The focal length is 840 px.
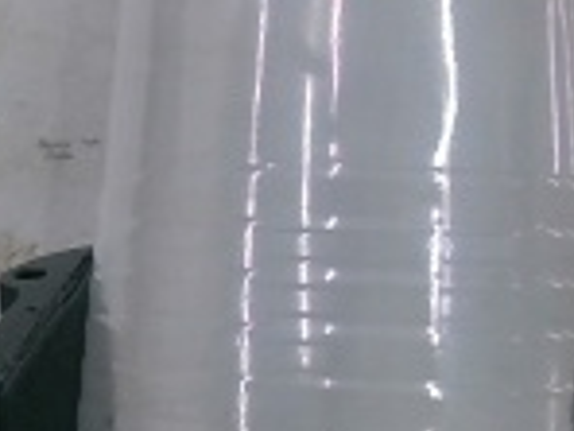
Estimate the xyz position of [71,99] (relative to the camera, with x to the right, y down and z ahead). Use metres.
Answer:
(-0.058, -0.031, 0.230)

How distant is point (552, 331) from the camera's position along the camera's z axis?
0.086 metres

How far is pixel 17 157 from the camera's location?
0.739 ft

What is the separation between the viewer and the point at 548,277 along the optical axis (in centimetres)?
8.7

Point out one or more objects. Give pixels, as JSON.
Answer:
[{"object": "clear cup", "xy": [382, 320]}]

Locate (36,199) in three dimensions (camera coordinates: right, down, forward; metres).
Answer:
(-0.066, -0.004, 0.222)

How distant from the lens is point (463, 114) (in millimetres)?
90

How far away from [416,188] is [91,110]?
15.8 cm

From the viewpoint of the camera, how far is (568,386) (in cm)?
8.5

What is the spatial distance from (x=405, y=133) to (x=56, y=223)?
0.494 ft

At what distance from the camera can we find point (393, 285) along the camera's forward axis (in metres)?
0.086

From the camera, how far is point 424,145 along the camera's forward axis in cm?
8.9

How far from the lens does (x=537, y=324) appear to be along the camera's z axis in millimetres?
86
